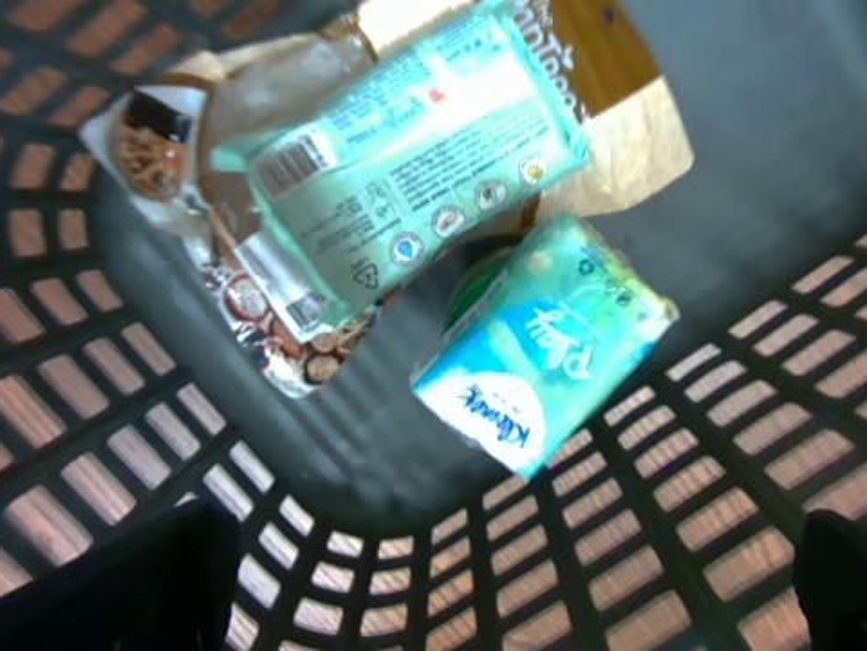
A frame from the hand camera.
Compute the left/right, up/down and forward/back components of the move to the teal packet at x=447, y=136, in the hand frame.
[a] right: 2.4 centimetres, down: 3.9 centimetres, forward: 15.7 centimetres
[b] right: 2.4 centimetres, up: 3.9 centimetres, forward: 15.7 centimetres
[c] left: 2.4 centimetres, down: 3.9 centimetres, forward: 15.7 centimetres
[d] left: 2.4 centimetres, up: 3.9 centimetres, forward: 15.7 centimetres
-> d
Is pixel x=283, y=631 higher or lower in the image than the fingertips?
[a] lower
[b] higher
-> a
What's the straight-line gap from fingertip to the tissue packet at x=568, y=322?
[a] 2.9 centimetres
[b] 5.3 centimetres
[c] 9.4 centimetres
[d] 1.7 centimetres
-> c
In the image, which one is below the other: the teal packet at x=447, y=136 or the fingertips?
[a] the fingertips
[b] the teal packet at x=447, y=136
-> a
